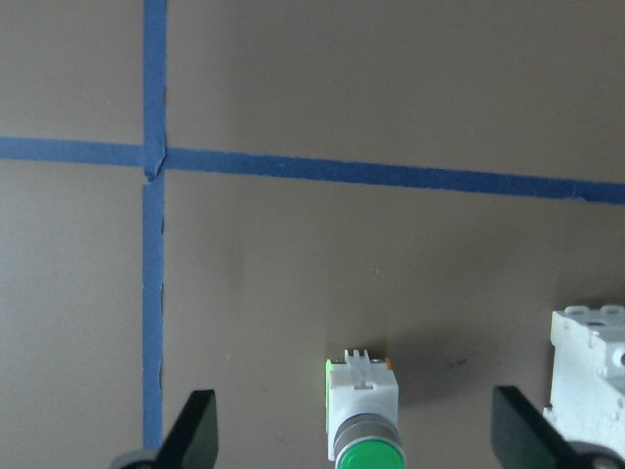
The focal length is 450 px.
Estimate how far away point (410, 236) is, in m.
0.213
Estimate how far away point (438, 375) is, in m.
0.227
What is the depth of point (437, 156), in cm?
20.6
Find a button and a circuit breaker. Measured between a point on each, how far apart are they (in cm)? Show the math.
Button: pixel (363, 421), depth ≈ 17.6 cm
Circuit breaker: pixel (592, 381), depth ≈ 19.1 cm
Gap across the image ≈ 9.9 cm
Depth gap = 19.1 − 17.6 = 1.5 cm
Total distance = √(gap across the image² + depth gap²) = √(9.9² + 1.5²) = 10.0 cm
